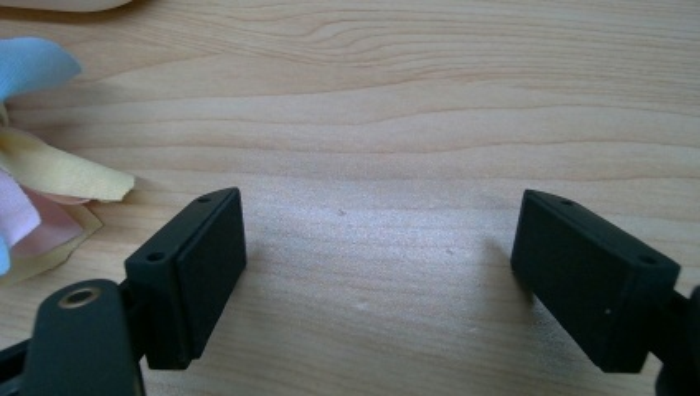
I need to know: is the surface at (596, 139) nearer the camera than the surface at (514, 348) is? (yes/no)
No
I need to know: is the surface at (435, 365) nearer the camera than the surface at (438, 23) is? (yes/no)
Yes
I need to know: is the surface at (45, 132) nearer the camera than the surface at (240, 307) is? (yes/no)
No
I need to know: is the surface at (491, 116) nearer the camera than the cloth tails at (40, 174) is? (yes/no)
No
Not the pixel distance, the real one: how far is the surface at (45, 132) from the surface at (438, 23) (cm)? Leave out the unit.
15.0
how far is it the cloth tails at (40, 174) to the surface at (435, 365)
Report lengths in cm. Leave out the unit.
11.4
Checking: how far is the surface at (596, 139) from the surface at (491, 116) (cm)? Leave out the unit.
3.5
